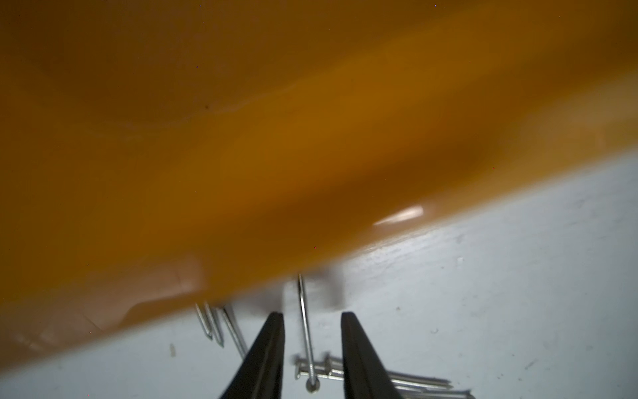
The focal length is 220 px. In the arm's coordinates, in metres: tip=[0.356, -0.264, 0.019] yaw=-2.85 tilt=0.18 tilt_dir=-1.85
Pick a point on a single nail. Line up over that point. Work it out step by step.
Single nail: at (305, 332)
Where the gripper would land: (315, 310)
Gap right in the picture: about -0.004 m
Gap up in the picture: about -0.011 m
Picture right, in the arm's axes = (cos(yaw), sin(yaw)) = (cos(-2.85), sin(-2.85)) = (-0.958, -0.287)
Picture up, in the arm's axes = (-sin(yaw), cos(yaw)) = (0.287, -0.958)
Move = gap right * picture right + gap up * picture up = -0.004 * (-0.958, -0.287) + (-0.011) * (0.287, -0.958) = (0.001, 0.012) m
Target = tip + move = (0.356, -0.264) + (0.001, 0.012) = (0.357, -0.252) m
Distance to move = sqrt(0.001^2 + 0.012^2) = 0.012 m
Lined up to begin with (within 0.02 m)? 0.012 < 0.02, so yes
